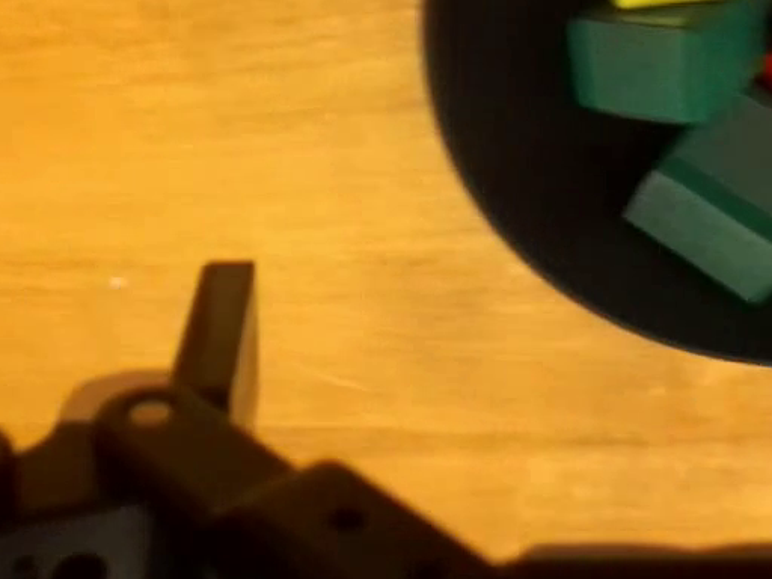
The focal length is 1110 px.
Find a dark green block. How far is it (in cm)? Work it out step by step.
Position in the image: (667, 59)
Endpoints: (571, 74), (762, 54)
Span in pixels = sqrt((762 - 571)^2 + (74 - 54)^2) = 192 px
True span ≈ 4.4 cm
Depth = focal length * true span / span in pixels = 1110 * 4.4 / 192 = 25.4 cm
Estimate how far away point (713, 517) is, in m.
0.387
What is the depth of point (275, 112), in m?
0.329
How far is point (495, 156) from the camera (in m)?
0.256
